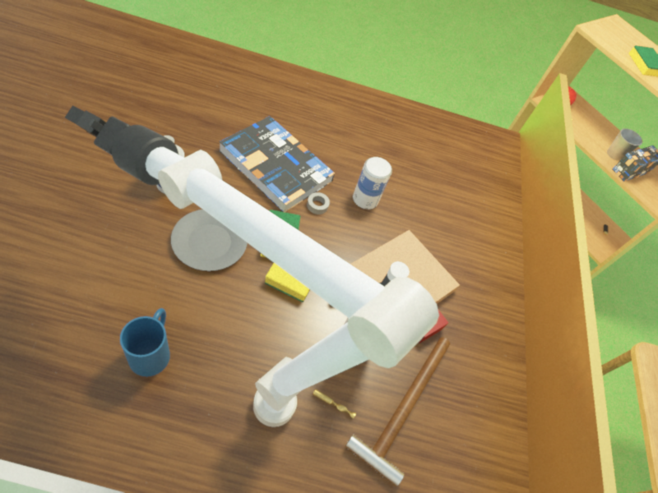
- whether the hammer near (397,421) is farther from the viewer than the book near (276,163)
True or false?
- False.
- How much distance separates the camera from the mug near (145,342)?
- It's about 0.92 m away.
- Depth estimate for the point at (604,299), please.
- The camera is 2.07 m from the point at (604,299).
